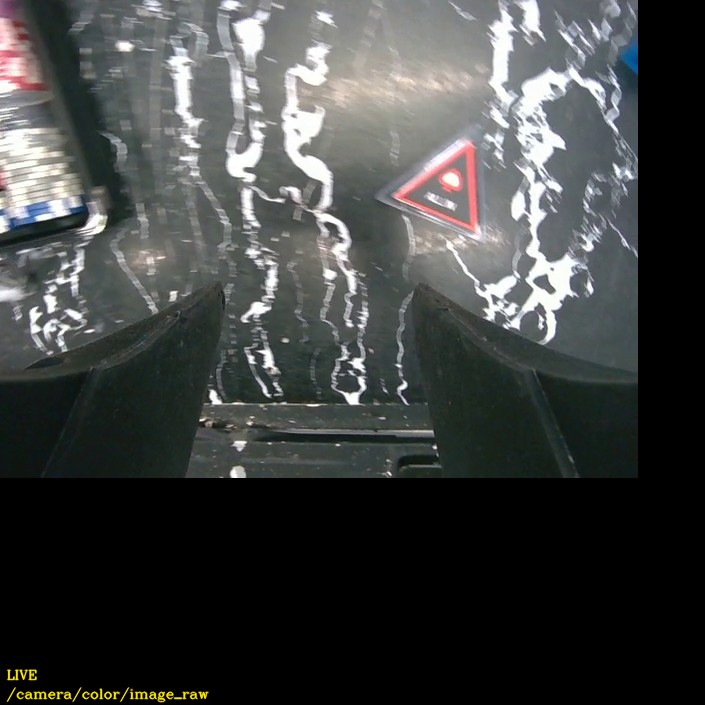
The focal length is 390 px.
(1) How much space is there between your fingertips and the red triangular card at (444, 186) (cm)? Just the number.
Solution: 12.5
